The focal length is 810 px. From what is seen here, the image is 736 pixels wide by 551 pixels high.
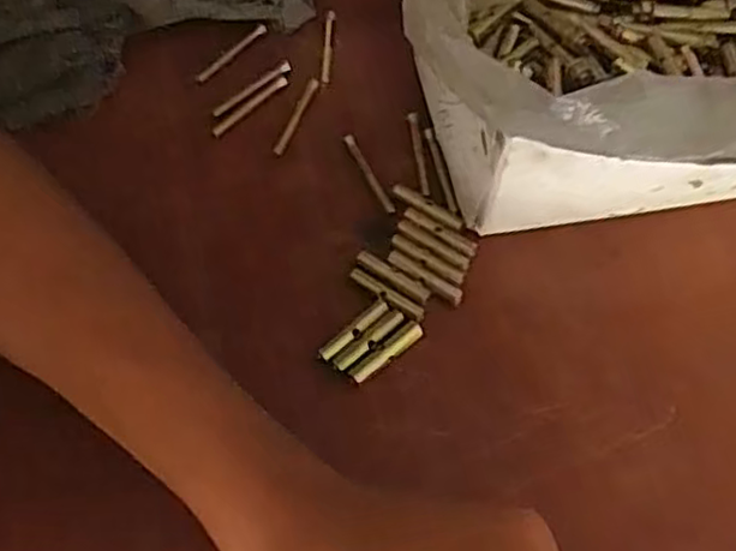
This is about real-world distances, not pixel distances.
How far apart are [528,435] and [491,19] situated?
0.199 m

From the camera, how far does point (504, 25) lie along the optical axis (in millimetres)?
396

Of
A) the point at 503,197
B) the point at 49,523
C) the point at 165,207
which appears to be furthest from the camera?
the point at 165,207

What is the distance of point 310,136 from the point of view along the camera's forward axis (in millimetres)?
394

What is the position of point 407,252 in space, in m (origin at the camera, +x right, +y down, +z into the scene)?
(0.017, -0.010, 0.359)

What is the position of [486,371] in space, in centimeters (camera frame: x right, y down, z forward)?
(5.0, 4.0, 34.3)

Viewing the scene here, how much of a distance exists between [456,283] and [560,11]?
0.152m

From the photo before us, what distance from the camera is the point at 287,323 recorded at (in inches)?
13.75

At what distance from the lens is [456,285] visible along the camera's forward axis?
35.2 cm

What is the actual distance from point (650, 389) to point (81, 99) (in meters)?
0.299

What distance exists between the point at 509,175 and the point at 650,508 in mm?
141

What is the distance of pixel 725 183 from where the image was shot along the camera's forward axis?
0.336m

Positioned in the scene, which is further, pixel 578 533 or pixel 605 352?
pixel 605 352

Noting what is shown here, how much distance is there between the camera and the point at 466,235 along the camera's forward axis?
1.193 feet

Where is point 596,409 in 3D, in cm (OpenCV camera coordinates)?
(9.3, 5.5, 33.6)

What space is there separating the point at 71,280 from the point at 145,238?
7.2 centimetres

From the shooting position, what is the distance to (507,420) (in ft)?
1.091

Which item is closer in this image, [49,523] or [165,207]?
[49,523]

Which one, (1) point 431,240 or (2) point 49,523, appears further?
(1) point 431,240

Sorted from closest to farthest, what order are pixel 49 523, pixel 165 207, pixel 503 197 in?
pixel 49 523, pixel 503 197, pixel 165 207

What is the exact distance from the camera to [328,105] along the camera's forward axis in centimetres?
40.4

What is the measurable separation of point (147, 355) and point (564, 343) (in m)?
0.174

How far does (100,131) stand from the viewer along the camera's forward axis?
1.293ft
